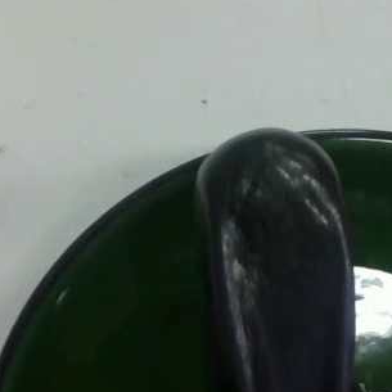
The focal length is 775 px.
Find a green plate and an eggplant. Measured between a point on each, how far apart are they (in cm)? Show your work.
Green plate: at (94, 362), depth ≈ 25.2 cm
Eggplant: at (282, 323), depth ≈ 15.5 cm
Gap across the image ≈ 4.9 cm
Depth gap = 25.2 − 15.5 = 9.7 cm
Straight-line distance = √(gap across the image² + depth gap²) = √(4.9² + 9.7²) = 10.9 cm
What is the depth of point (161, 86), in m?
0.308
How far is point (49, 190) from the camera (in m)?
0.295
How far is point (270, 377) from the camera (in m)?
0.154
